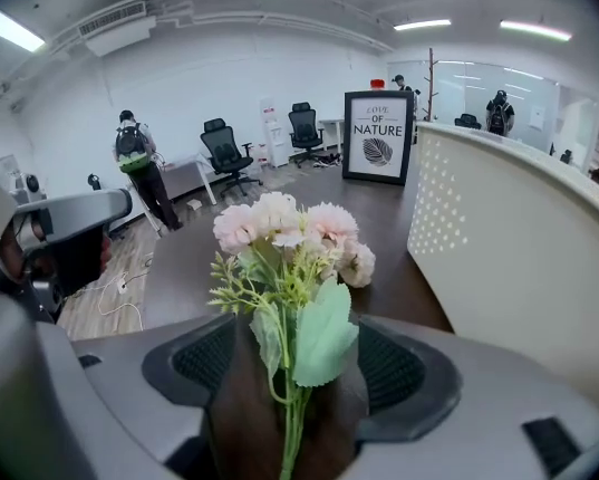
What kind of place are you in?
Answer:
An office-like indoor room
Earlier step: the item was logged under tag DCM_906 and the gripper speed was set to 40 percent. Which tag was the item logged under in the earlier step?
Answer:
The item was logged under tag DCM_906.
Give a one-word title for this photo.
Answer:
Bouquet
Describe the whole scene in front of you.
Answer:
A bunch of pale pink and cream flowers with green leaves is in front of the gripper, over a dark brown surface. Behind it are a black-framed sign, two black office chairs and a pale panel with small holes on the right. A few people with backpacks stand in the white-walled room beyond.
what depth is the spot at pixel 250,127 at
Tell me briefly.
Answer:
About 2.77 meters from the camera.
